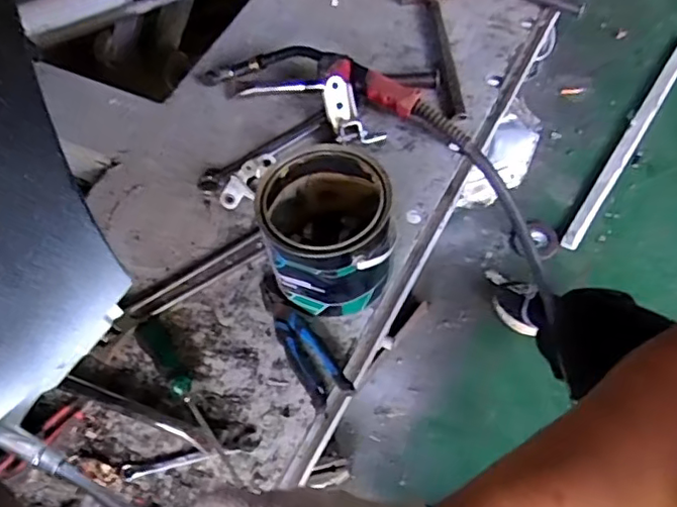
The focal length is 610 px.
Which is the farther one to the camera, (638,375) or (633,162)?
(633,162)

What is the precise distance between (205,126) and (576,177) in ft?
3.157

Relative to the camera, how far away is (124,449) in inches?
28.21

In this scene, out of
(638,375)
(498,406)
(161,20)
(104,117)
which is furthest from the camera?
(161,20)

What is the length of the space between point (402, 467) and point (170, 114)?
0.798 meters

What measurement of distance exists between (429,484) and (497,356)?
309mm

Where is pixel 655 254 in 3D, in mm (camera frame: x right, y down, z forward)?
(709, 4, 1395)

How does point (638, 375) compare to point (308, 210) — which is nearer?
point (638, 375)

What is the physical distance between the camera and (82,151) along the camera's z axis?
3.273 feet

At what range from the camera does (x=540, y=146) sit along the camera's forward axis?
1.580 meters

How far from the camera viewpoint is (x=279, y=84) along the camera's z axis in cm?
102.2

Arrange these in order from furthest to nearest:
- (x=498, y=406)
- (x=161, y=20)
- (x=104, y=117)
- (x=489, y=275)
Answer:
1. (x=161, y=20)
2. (x=489, y=275)
3. (x=498, y=406)
4. (x=104, y=117)

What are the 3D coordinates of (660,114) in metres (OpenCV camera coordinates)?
(0.797, -0.340, 1.579)

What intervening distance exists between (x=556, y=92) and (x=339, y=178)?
1.101m

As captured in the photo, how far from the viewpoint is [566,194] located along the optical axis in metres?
1.505

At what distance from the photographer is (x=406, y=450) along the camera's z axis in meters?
1.224

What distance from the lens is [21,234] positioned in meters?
0.274

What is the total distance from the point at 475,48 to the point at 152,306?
0.664 m

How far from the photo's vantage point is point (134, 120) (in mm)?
1034

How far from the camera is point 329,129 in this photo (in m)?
0.958

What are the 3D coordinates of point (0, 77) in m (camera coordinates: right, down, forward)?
(-0.127, -0.066, 0.232)

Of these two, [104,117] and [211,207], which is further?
[104,117]

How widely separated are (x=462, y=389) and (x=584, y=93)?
0.839 m
